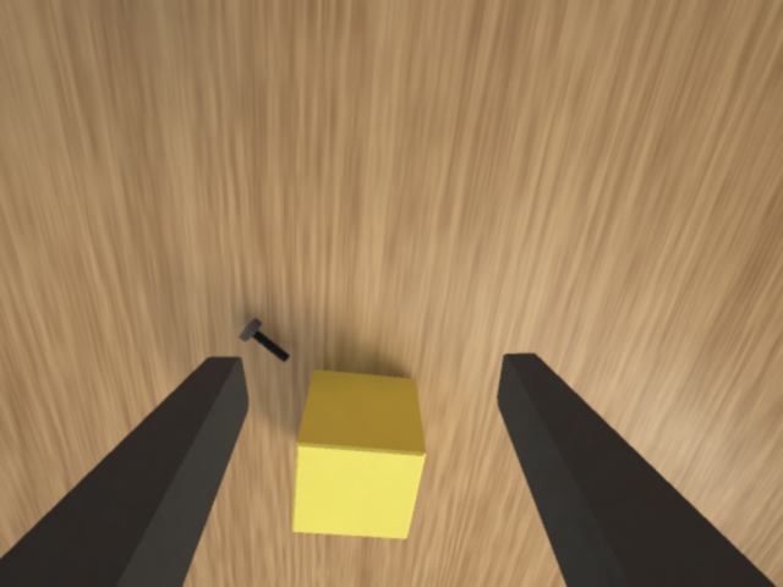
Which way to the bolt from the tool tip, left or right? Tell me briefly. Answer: Left, I think.
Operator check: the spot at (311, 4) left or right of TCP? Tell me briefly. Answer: Left, judging by the image.
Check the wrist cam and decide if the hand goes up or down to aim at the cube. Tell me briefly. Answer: That's a move down.
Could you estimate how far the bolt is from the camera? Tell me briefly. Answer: I'd say 6.3 inches.
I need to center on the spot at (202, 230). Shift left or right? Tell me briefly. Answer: My answer: left.
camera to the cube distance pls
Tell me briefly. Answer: The cube sits about 5.4 inches away.
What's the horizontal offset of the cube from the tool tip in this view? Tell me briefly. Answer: Maybe 0.2 inches to the left.
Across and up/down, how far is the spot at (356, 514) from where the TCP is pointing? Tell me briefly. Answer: Shift 0.3 inches to the left and 2.7 inches down.
